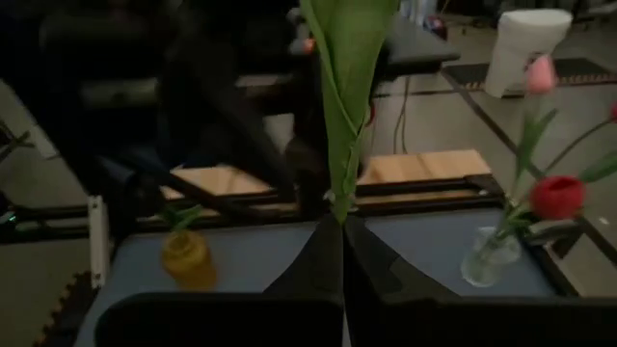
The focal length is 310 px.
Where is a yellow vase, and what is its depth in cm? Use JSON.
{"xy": [185, 256], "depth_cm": 46.2}
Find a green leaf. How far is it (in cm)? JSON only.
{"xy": [603, 168], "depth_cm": 36.3}
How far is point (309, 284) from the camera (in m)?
0.061
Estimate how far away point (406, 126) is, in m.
2.266
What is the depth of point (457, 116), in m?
2.354
